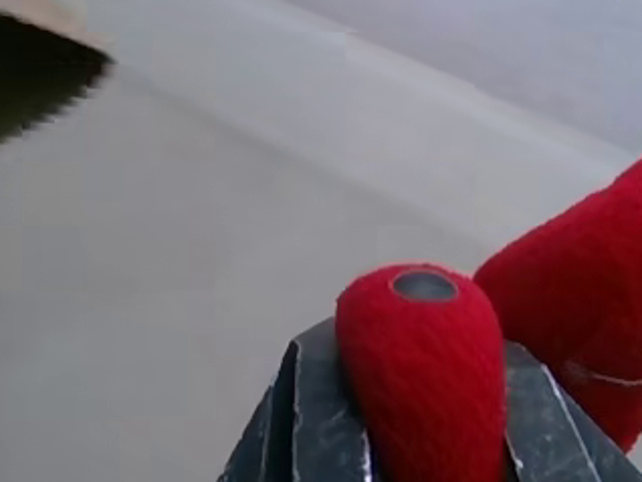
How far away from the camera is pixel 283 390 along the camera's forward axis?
74 mm

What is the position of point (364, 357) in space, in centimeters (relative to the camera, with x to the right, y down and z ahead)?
(0.4, 1.0, 7.0)

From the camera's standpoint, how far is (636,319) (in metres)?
0.089

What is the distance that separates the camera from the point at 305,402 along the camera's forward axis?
0.228ft

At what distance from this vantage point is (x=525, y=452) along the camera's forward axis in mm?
65

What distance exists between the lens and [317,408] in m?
0.069

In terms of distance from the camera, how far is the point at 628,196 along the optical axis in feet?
0.306

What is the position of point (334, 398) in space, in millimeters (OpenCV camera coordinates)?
(1, 14, 70)

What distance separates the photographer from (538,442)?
66 mm

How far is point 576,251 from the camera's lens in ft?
0.303

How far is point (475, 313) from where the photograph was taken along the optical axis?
73 millimetres
